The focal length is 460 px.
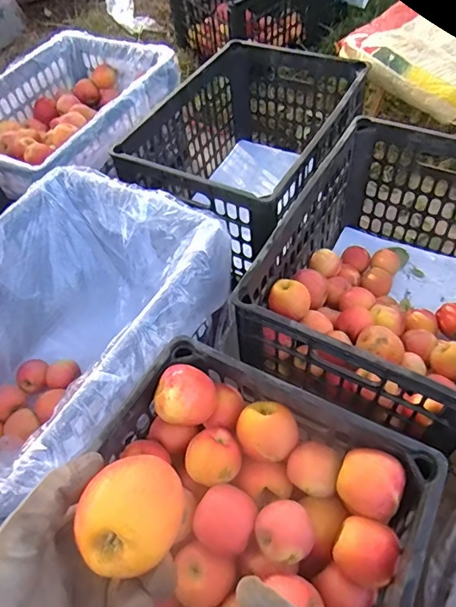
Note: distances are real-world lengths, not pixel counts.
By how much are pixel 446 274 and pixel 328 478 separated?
607 mm

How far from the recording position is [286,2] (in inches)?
55.79

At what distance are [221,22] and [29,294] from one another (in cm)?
118.5

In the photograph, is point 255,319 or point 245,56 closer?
point 255,319

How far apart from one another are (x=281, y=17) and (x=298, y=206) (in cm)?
103.5

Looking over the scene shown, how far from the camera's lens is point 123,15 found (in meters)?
1.800

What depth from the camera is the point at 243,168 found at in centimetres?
123.2

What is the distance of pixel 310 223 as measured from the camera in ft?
2.684

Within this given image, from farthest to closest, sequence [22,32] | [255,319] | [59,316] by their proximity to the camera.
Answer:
[22,32], [59,316], [255,319]

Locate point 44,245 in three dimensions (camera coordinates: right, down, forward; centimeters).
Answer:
(-32.8, -10.5, 81.8)

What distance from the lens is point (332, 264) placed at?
86.3 cm

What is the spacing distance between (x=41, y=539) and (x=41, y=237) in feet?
2.131

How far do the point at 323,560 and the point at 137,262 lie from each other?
57.6cm

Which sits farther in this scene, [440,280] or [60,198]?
[440,280]

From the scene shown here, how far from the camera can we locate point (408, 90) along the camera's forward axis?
40.17 inches

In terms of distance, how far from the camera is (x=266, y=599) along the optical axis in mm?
243

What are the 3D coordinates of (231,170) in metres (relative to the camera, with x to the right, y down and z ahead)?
(0.010, -0.356, 1.224)

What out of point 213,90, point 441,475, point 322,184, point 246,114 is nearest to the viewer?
point 441,475

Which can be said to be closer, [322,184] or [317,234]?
[322,184]

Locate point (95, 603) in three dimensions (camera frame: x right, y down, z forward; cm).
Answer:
(-8.0, 18.1, 27.6)

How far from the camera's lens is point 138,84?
3.369 feet

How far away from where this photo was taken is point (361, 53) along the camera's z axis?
1.087 metres

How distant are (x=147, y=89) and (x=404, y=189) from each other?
61.5 centimetres
